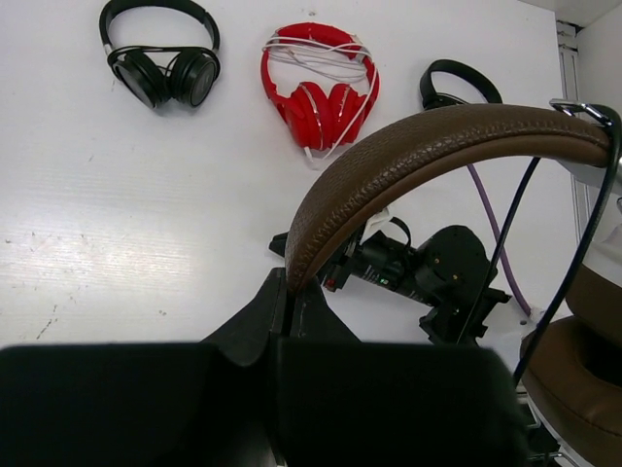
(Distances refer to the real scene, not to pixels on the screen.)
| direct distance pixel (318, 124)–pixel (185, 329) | 31.1 cm |
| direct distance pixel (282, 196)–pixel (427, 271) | 24.9 cm |
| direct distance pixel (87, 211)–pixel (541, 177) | 74.0 cm |
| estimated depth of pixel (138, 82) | 44.6 cm |
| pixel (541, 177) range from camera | 69.7 cm |
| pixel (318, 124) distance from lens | 49.5 cm |
